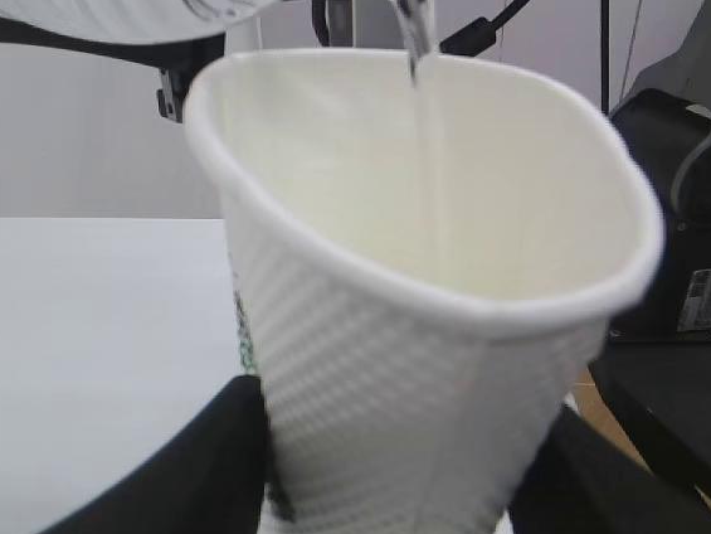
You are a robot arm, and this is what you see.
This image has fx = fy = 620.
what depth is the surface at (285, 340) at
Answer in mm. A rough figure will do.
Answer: 84 millimeters
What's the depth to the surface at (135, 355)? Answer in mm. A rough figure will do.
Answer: 487 millimeters
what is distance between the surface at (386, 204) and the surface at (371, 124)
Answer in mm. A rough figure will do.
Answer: 18 millimeters
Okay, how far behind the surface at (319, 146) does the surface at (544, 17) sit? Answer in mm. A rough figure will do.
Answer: 1868 millimeters
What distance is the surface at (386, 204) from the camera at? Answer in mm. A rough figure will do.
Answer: 133 millimeters
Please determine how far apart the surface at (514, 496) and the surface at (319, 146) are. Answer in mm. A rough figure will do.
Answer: 74 millimeters
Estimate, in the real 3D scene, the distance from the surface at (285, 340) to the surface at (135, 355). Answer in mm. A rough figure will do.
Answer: 438 millimeters
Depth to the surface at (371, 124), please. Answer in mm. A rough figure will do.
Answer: 124 millimeters
